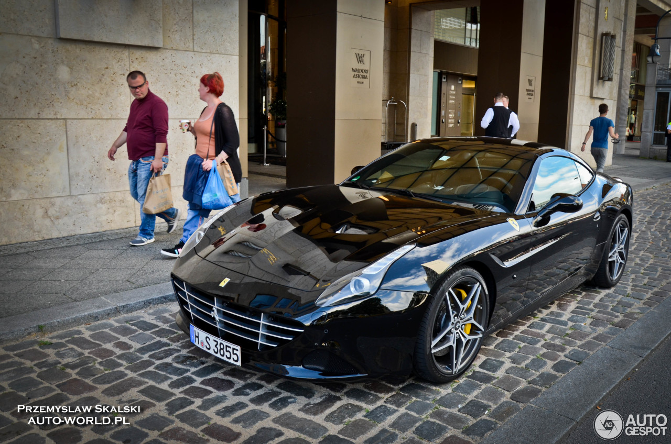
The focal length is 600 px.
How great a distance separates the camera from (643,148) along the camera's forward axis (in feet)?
82.8

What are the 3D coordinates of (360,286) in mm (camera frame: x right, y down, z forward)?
(135, 341, 3162)

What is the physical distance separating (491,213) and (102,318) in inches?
118

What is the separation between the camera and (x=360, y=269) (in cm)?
324

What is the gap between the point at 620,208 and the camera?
224 inches

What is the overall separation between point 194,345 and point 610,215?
12.7 feet

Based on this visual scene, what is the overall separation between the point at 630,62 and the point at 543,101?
12.1 meters

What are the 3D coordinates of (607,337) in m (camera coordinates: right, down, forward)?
(2.07, 0.88, 4.54)

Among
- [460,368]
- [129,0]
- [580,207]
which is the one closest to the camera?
[460,368]

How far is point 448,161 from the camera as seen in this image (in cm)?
472

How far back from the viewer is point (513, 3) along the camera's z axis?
48.5ft

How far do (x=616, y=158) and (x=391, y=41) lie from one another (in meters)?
10.5

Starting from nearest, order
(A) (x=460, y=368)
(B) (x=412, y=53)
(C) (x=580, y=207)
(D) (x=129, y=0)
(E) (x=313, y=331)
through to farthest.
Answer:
(E) (x=313, y=331)
(A) (x=460, y=368)
(C) (x=580, y=207)
(D) (x=129, y=0)
(B) (x=412, y=53)

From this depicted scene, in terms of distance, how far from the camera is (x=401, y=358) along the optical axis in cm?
326

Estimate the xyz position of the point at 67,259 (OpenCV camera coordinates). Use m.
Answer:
(-2.72, 0.39, 6.05)

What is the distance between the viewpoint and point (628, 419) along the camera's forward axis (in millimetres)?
3357

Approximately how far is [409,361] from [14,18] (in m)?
5.81

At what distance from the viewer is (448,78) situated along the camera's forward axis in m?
27.9

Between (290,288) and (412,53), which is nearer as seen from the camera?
(290,288)

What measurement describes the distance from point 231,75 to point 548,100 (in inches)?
502

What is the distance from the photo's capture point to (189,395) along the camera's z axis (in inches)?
132

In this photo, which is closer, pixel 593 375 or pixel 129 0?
pixel 593 375

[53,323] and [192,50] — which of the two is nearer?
[53,323]
